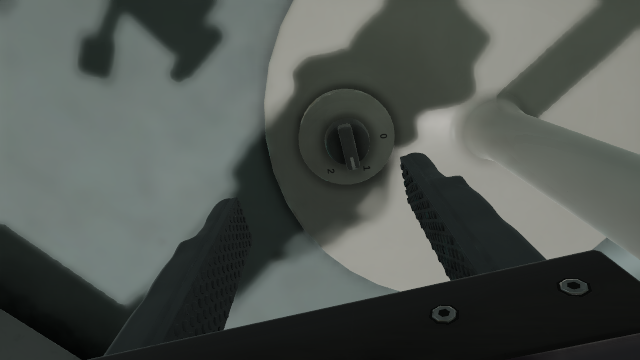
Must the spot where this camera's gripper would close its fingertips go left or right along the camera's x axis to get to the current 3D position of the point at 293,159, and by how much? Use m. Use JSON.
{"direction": "left", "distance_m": 0.022}

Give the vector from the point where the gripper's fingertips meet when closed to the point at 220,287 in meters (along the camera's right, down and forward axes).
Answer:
(-0.036, 0.028, -0.046)

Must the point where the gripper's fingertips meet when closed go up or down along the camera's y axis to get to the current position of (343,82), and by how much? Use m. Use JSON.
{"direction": "up", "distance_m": 0.079}

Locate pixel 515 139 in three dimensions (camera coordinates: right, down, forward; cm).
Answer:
(10.6, -2.2, 21.6)

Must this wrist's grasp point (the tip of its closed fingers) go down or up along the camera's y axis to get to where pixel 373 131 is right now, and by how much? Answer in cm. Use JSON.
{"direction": "up", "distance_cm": 4.4}

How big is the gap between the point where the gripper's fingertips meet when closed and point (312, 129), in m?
0.111

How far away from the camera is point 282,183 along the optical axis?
32.3 centimetres

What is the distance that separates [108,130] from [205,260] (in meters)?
0.241

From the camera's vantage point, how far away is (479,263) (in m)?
0.093

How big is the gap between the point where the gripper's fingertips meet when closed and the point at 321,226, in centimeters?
15.1

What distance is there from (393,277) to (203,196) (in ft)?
0.589

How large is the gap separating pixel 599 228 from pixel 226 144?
0.257 metres

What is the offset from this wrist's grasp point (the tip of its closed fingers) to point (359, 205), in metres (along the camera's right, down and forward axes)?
(0.030, 0.011, 0.134)

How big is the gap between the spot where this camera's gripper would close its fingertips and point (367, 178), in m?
0.119

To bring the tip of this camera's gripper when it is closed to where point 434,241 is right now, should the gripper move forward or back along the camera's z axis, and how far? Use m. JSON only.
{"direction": "back", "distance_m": 0.046}

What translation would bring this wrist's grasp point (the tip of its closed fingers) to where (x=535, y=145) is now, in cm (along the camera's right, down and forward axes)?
(10.5, -2.6, 1.3)

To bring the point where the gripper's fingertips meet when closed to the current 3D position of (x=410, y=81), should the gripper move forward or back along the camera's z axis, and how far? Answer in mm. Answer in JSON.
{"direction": "forward", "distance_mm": 94}

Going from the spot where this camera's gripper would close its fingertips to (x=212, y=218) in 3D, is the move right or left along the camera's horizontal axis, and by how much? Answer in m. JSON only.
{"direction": "left", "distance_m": 0.046}

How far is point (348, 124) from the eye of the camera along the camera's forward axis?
0.264 meters

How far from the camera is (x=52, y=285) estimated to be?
14.57 inches
